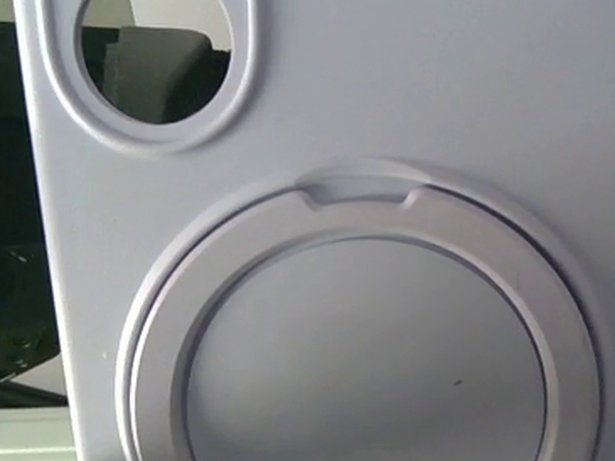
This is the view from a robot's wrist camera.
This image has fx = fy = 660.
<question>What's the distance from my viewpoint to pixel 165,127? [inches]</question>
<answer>About 3.0 in.</answer>
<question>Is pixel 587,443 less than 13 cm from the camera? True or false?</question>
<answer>True.</answer>
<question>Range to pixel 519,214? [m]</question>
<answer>About 0.074 m.</answer>
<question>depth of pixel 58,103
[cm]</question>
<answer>About 7.8 cm.</answer>
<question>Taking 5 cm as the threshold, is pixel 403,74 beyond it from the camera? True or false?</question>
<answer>True.</answer>
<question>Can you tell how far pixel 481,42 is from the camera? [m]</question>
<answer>About 0.072 m.</answer>
